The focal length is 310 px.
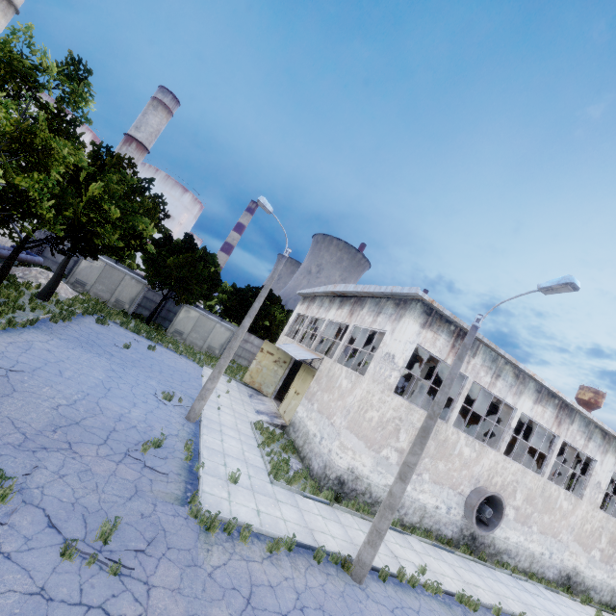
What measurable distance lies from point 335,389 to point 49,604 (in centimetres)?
1350

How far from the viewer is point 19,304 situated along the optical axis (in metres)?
15.2

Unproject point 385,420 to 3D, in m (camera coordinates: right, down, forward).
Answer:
(3.61, 5.23, 14.37)

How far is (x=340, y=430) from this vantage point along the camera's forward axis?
48.1ft

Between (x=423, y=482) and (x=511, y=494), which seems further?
(x=511, y=494)

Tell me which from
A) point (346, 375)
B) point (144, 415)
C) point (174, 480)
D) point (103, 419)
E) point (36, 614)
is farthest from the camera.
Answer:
point (346, 375)

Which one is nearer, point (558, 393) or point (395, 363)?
point (395, 363)

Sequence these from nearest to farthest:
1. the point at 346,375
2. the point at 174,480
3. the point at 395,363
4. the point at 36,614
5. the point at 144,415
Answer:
the point at 36,614, the point at 174,480, the point at 144,415, the point at 395,363, the point at 346,375

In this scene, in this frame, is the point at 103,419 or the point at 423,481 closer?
the point at 103,419

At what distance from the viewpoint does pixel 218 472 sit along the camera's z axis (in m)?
10.8

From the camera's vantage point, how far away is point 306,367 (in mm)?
21859

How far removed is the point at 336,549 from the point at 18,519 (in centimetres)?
855

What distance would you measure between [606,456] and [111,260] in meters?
42.5

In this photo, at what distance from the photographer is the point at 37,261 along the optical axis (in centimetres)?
2389

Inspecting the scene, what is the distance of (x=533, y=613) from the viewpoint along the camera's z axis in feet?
44.2

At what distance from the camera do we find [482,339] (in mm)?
15469

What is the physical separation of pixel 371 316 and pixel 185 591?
1422 centimetres

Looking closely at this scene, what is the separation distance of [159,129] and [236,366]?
67.9m

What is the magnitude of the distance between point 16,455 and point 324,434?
38.8 feet

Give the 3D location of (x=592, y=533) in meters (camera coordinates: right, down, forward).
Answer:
(18.15, 14.40, 19.66)

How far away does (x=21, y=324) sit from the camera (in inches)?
532

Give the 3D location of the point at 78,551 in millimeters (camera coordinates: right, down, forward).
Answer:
(-4160, 4405, 5582)

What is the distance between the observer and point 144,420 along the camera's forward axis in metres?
11.5
